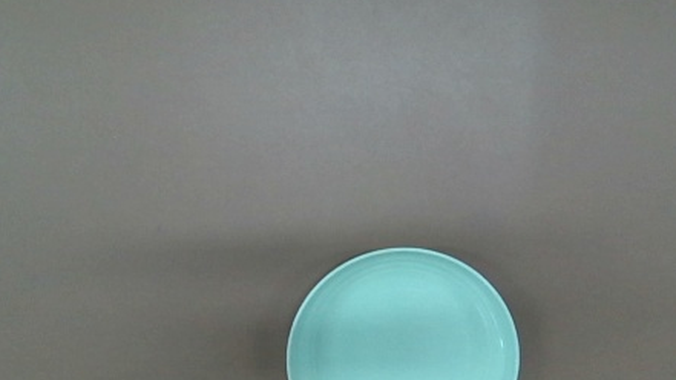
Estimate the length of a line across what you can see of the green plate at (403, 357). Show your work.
Actual size ≈ 19.6 cm
Edge pixels: (287, 359), (518, 359)
Size in the image = 518 - 287 = 231 px
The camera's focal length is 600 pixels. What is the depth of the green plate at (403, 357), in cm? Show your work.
Depth = focal length · actual size / size in the image = 600 · 19.6 / 231 = 50.9 cm
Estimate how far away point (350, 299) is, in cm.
51.3
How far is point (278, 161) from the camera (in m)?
0.50
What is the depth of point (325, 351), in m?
0.52
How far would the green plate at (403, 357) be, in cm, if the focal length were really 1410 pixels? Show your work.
Depth = focal length · actual size / size in the image = 1410 · 19.6 / 231 = 119.6 cm
